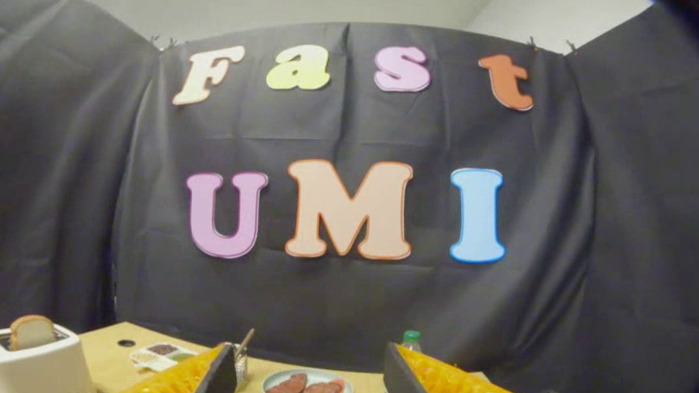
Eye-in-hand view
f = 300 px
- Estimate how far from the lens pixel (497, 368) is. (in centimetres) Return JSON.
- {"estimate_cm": 69.0}
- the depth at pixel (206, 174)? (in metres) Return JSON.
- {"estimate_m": 0.906}
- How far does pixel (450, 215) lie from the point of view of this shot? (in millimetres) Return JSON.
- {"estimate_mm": 810}
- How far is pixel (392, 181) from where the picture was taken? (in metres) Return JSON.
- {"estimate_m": 0.842}
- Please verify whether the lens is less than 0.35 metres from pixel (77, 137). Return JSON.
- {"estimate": false}
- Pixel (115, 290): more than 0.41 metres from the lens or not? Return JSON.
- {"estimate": true}
